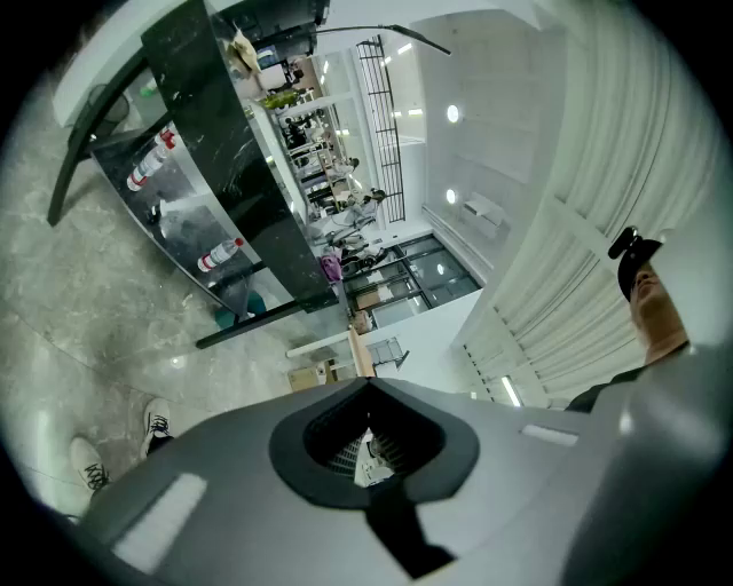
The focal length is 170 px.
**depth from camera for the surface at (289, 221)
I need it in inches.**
15.8 inches.

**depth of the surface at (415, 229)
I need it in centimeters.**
662.0 centimeters.

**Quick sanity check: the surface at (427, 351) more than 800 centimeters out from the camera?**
No.

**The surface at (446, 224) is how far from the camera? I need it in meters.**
5.820 meters.

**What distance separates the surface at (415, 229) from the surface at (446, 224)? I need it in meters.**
1.256 meters.

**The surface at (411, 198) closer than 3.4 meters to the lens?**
No.

